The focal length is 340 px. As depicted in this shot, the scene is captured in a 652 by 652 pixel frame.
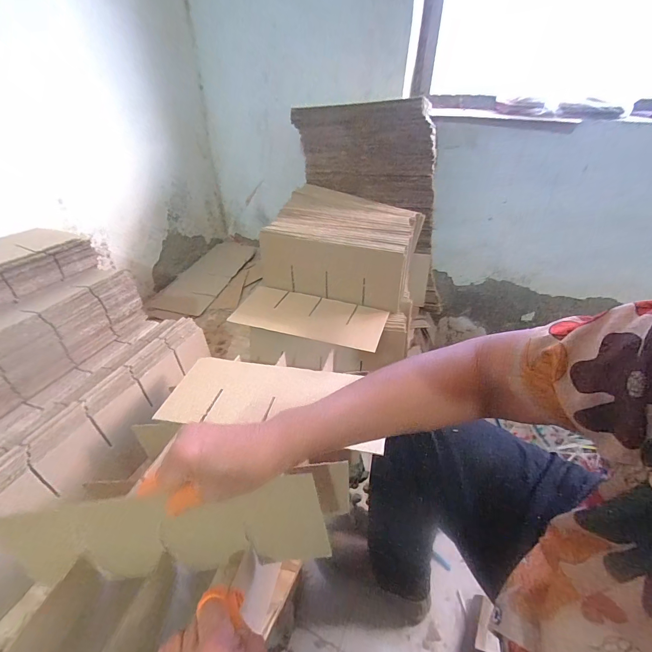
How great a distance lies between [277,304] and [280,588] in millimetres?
481

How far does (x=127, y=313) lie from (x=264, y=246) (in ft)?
0.991

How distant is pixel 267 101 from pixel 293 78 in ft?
0.425

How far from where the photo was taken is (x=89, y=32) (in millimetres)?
708

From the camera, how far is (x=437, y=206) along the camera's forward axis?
90.4 centimetres

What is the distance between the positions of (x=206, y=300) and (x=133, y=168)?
0.382 metres

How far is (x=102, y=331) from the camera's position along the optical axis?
59.5 cm

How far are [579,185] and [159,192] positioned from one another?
1090mm

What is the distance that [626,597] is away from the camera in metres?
0.194

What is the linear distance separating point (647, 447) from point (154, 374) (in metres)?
0.612

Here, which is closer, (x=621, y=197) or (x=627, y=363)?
(x=627, y=363)

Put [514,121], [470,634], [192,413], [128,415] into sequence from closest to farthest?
[192,413] → [128,415] → [470,634] → [514,121]

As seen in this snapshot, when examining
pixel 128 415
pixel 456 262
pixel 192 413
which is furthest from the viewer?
pixel 456 262

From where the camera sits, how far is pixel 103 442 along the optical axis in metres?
0.505

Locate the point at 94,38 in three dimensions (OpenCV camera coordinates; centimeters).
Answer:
(-49.6, -61.6, 71.9)

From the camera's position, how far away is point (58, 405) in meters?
0.500

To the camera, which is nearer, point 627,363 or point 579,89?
point 627,363

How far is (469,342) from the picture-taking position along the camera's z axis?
0.322 m

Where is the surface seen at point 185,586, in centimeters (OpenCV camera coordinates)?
(-15.8, 29.2, 37.7)

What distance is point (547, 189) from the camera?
0.823 metres

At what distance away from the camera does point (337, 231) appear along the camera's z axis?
0.712 metres

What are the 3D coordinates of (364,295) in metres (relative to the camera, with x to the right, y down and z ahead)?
(0.080, -0.062, 0.696)
